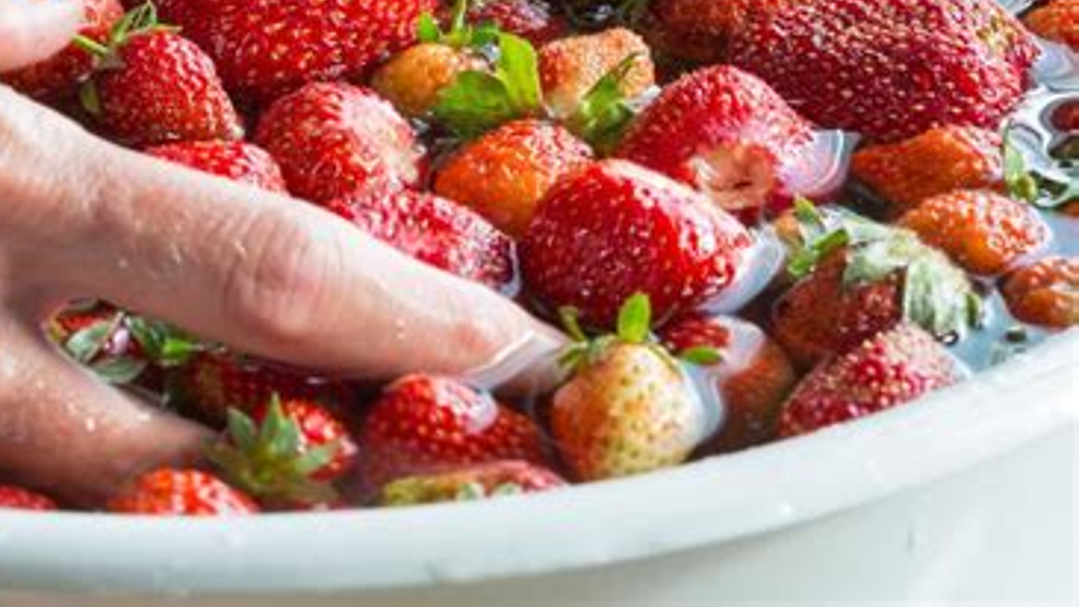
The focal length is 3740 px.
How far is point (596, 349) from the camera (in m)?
0.498
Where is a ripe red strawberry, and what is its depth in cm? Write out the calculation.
Location: (891, 60)
Endpoints: (732, 57), (1030, 66)
Apparent size = √((1030 − 732)² + (66 − 57)²) = 298 px
Physical size ≈ 4.5 cm
Distance from the camera = focal length × physical size / apparent size = 3740 × 4.5 / 298 = 56.5 cm
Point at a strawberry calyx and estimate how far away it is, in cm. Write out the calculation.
Location: (882, 260)
Endpoints: (794, 213), (980, 316)
Apparent size = √((980 − 794)² + (316 − 213)²) = 213 px
Physical size ≈ 2.9 cm
Distance from the camera = focal length × physical size / apparent size = 3740 × 2.9 / 213 = 50.9 cm
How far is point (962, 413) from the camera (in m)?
0.470
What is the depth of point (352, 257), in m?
0.495
